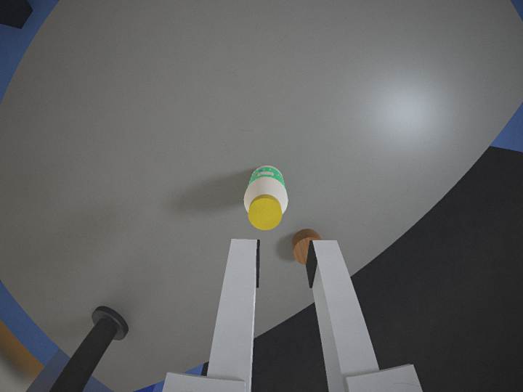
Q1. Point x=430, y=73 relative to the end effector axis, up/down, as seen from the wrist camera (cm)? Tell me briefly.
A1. Estimate: 11.3 centimeters up.

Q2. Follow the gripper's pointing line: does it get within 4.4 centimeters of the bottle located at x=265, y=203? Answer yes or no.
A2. yes

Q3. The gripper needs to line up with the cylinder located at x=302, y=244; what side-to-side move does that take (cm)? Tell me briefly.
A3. Something like 4.3 centimeters right.

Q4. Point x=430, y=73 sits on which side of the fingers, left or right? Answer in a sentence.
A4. That's right.

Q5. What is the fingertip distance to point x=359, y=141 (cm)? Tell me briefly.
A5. Something like 27.2 centimeters.

